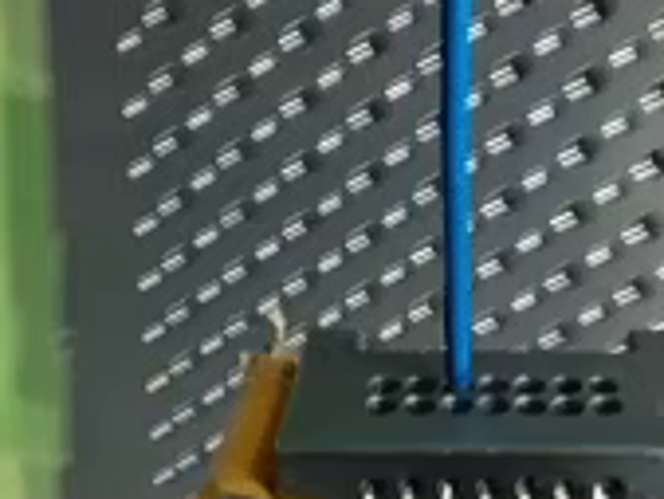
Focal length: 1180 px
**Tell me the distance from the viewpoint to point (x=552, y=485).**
10.3 cm

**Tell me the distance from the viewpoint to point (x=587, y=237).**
32.5 cm

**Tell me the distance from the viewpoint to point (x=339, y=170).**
34.3 cm

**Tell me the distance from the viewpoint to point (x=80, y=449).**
43.3 cm

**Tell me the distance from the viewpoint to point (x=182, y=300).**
38.5 cm

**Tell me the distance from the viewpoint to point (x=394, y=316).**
36.1 cm

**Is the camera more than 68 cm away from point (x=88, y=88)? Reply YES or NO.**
NO

